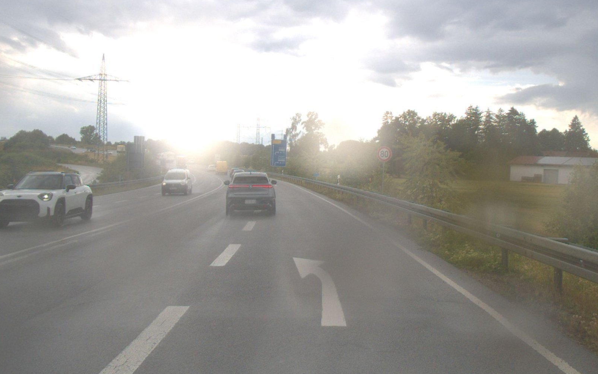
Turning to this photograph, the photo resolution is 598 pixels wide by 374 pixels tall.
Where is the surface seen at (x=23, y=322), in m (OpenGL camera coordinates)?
(-2.82, -1.32, -6.22)

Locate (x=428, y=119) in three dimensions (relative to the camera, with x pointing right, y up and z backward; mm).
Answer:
(5178, 2566, -23919)

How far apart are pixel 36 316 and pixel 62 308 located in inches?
13.4

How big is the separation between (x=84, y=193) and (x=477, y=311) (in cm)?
1529

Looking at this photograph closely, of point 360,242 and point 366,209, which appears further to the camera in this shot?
point 366,209

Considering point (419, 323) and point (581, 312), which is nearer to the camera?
point (419, 323)

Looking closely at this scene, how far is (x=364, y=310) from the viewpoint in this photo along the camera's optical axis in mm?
6728

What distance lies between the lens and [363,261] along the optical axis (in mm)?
10506

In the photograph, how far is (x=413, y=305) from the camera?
22.9 ft

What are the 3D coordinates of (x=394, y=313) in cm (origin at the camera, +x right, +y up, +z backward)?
(103, -130, -651)

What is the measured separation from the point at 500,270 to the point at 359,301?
11.9ft

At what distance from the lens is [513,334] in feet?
18.8

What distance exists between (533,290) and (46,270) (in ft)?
23.2

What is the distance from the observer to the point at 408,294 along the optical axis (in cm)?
759

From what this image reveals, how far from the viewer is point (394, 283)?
8310mm

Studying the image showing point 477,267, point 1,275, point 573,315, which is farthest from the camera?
point 477,267

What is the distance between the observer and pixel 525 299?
732 cm

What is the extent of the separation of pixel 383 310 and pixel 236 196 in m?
13.8

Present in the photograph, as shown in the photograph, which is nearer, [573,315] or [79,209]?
[573,315]

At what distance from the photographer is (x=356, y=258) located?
1071 cm

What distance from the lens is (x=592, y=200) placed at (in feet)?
74.3

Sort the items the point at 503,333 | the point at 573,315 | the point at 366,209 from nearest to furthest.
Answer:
the point at 503,333
the point at 573,315
the point at 366,209

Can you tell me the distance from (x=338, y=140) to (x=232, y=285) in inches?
669
